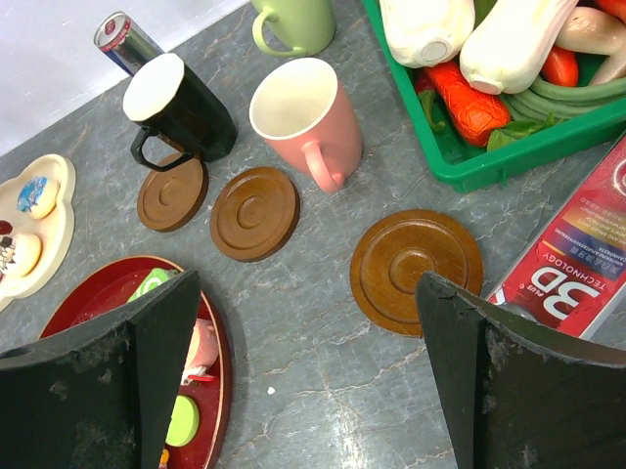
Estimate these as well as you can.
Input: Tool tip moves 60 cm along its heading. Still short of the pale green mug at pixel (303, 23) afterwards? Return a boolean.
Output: false
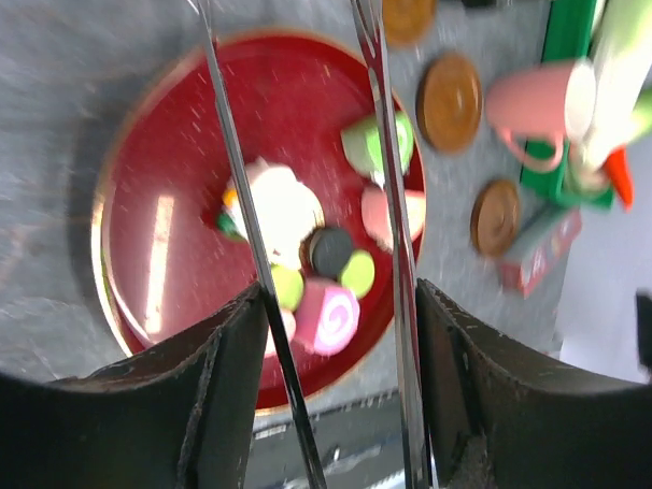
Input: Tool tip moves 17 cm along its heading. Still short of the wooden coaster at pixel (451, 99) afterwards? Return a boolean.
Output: true
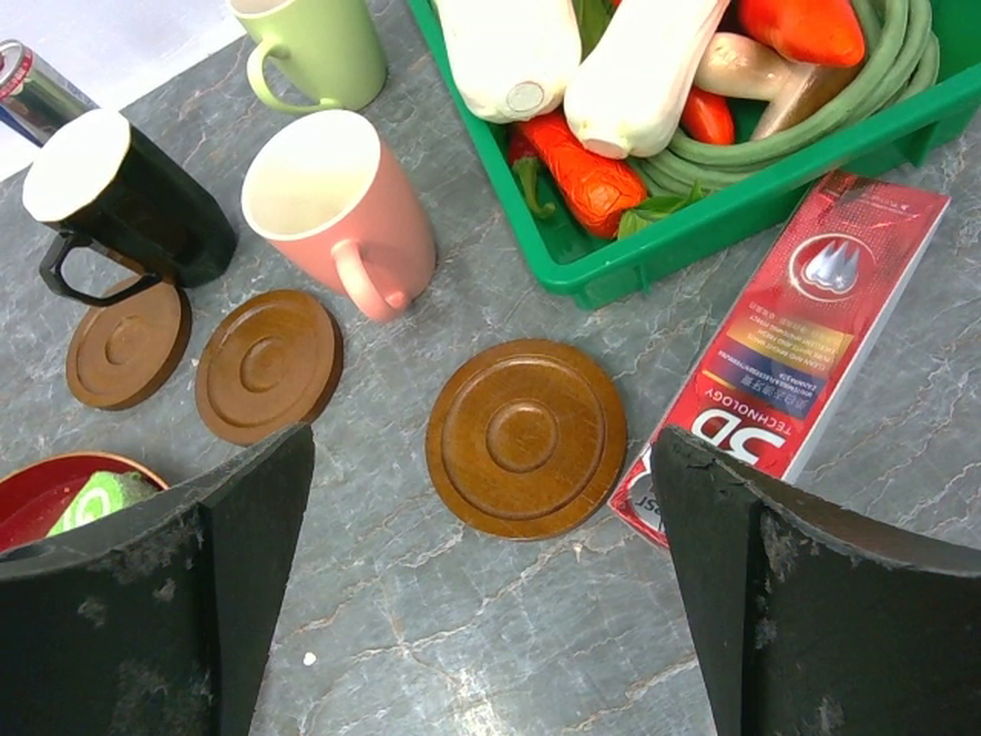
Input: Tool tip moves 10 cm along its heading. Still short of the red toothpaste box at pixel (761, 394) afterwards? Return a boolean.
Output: false
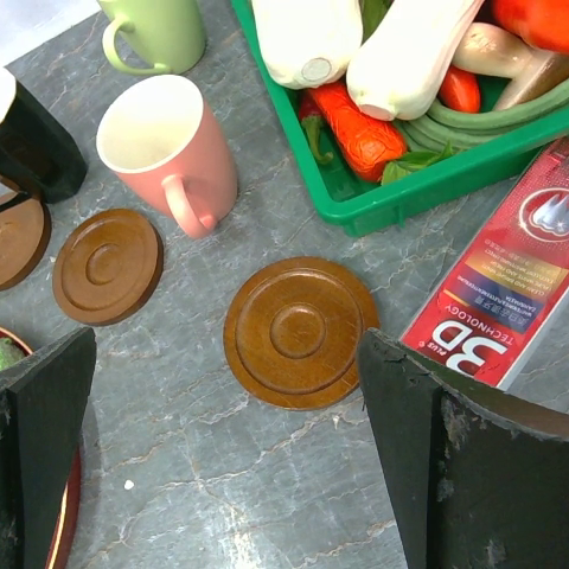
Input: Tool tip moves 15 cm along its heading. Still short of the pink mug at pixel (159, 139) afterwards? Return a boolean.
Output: true
